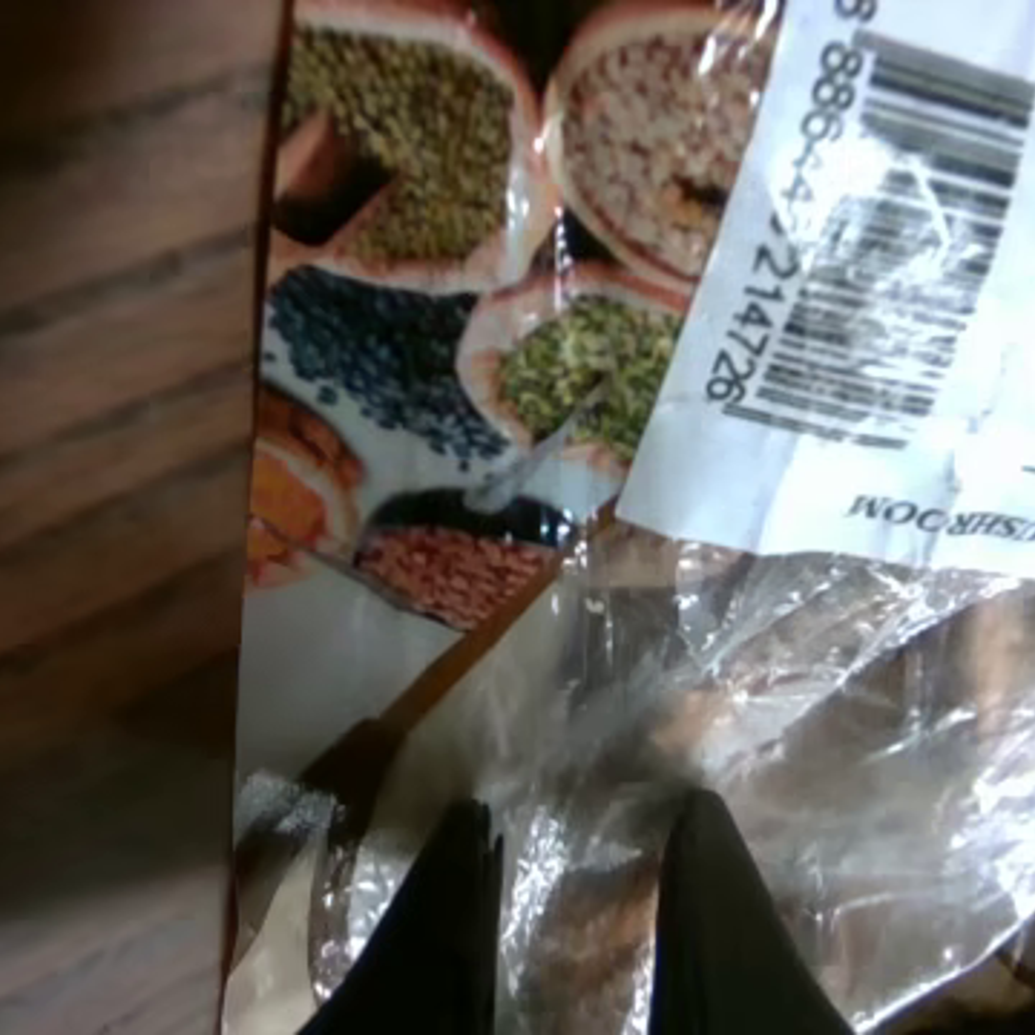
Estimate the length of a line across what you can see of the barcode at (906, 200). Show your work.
Real size ≈ 2.7 cm
Opposite edges: (826, 434), (954, 62)
Size in the image = √((954 - 826)² + (434 - 62)²) = 393 px
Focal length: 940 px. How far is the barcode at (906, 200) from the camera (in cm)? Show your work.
Depth = focal length · real size / size in the image = 940 · 2.7 / 393 = 6.5 cm
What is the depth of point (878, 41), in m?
0.060
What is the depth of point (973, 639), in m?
0.094
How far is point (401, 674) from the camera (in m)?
0.077
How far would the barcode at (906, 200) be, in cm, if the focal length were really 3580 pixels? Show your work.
Depth = focal length · real size / size in the image = 3580 · 2.7 / 393 = 24.6 cm
